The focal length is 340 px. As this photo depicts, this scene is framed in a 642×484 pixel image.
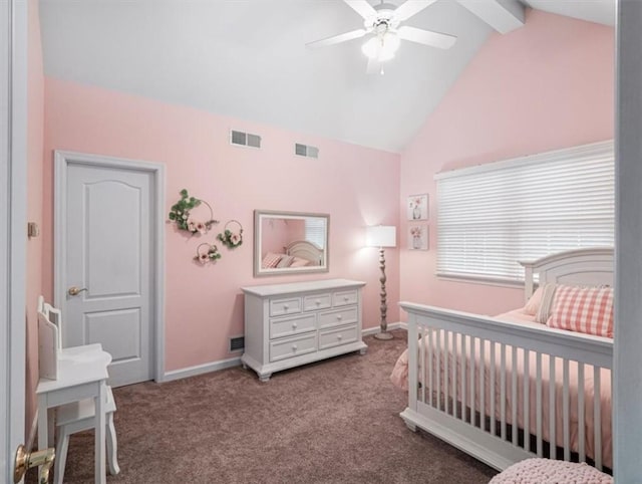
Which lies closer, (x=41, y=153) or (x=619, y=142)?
(x=619, y=142)

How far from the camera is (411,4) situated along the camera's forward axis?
2162mm

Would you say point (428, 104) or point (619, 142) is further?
point (428, 104)

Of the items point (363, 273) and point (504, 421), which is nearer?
point (504, 421)

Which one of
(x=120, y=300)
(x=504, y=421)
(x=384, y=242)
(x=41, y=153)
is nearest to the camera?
(x=504, y=421)

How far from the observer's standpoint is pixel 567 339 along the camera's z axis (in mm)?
1604

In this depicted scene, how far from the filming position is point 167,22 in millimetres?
2586

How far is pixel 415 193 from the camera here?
473 centimetres

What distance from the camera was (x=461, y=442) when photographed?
2.03 m

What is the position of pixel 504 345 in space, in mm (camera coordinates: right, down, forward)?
(990, 562, 1849)

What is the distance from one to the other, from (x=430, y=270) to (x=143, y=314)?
339 centimetres

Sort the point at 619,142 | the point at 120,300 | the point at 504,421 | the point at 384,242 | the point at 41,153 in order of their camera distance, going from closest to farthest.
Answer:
the point at 619,142
the point at 504,421
the point at 41,153
the point at 120,300
the point at 384,242

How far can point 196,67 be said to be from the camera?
295 centimetres

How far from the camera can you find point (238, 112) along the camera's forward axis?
3428mm

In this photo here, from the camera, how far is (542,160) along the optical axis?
11.2 feet

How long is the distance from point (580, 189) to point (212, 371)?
3894 millimetres

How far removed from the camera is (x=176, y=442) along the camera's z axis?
86.0 inches

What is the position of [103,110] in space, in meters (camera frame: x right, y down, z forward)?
(-1.79, -1.08, 2.81)

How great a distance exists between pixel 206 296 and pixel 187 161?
1300 mm

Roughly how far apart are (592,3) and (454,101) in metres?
1.62

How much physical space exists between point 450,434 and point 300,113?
3.22 metres

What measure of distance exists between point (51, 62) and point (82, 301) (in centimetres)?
185

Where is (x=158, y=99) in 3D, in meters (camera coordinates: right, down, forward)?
(-1.44, -1.26, 3.04)
